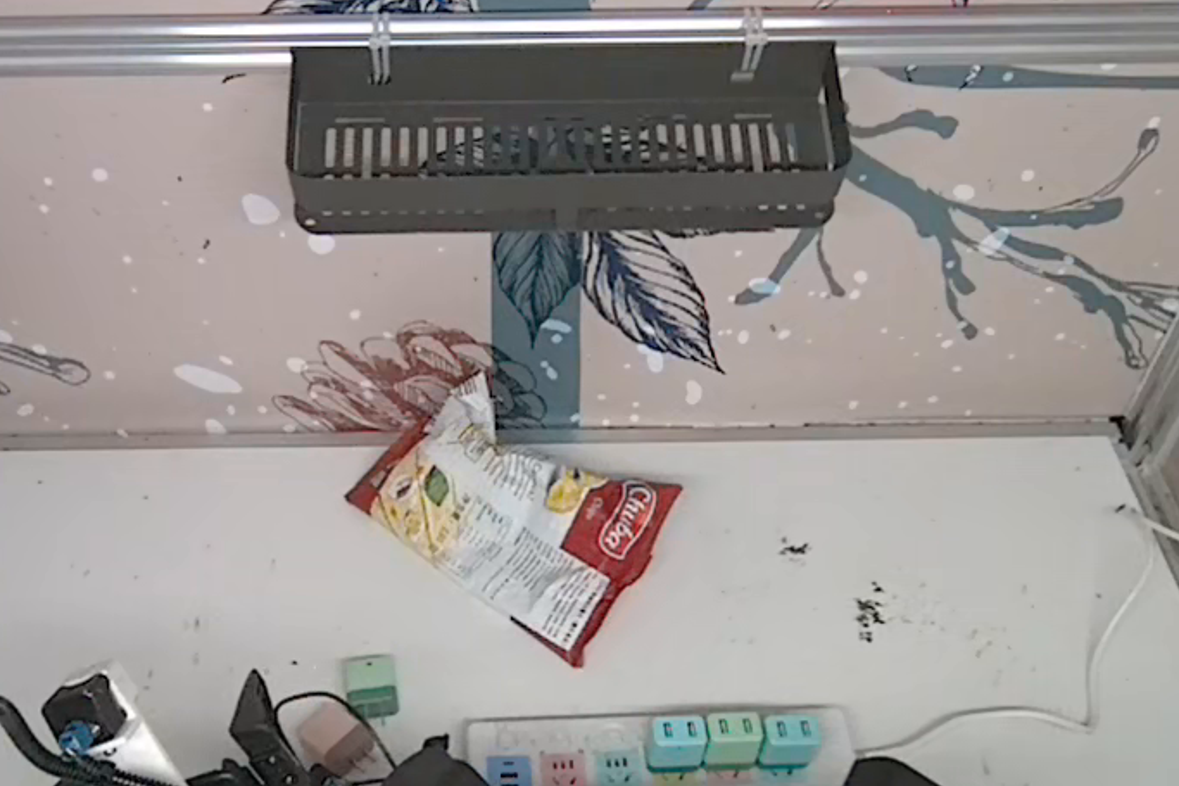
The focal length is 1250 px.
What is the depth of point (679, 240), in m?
1.12
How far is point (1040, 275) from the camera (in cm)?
114.1
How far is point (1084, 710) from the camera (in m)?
1.03
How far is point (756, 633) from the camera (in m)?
1.08
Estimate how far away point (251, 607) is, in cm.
110.4
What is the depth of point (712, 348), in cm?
121.2
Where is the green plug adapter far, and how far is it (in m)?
(371, 681), 1.037 m
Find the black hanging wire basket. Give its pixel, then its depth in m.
(729, 132), 0.954 m
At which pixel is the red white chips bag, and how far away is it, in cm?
(560, 550), 108.6 cm
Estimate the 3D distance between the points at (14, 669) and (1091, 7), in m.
1.01
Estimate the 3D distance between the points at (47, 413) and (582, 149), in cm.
59.3
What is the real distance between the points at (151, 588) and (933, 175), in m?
0.77
